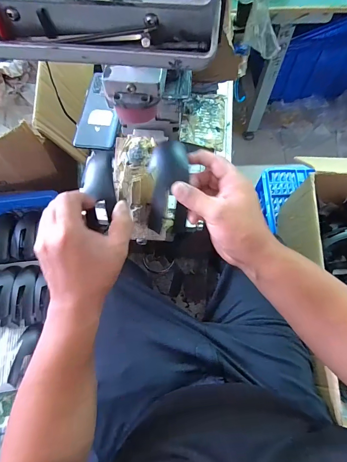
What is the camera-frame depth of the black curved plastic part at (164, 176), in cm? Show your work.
Edges: (160, 143), (159, 234)
Physical size parallel to the image plane ≈ 11.6 cm
Apparent size = √((160 − 159)² + (234 − 143)²) = 91 px
Focal length ≈ 290 px
Distance = focal length × physical size ÷ apparent size = 290 × 11.6 ÷ 91 = 37.0 cm
